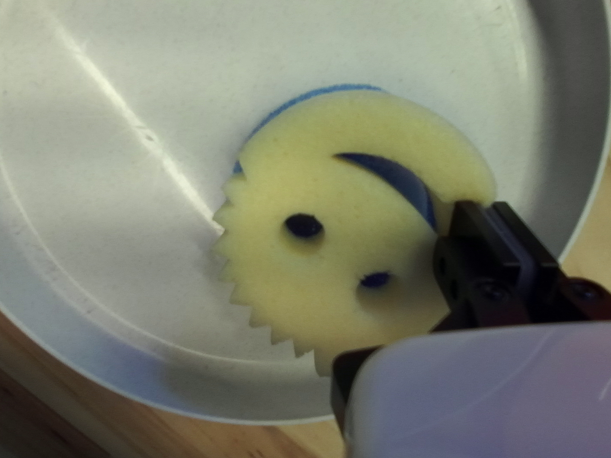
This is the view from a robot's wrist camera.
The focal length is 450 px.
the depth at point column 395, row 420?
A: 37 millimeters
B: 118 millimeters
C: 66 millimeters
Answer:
C
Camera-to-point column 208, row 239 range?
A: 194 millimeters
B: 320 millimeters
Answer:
A
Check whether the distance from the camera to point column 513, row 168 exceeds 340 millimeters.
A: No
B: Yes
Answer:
A
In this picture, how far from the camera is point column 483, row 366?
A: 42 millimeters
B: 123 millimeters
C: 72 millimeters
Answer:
C
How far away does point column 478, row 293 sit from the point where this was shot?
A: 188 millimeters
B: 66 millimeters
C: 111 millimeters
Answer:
C
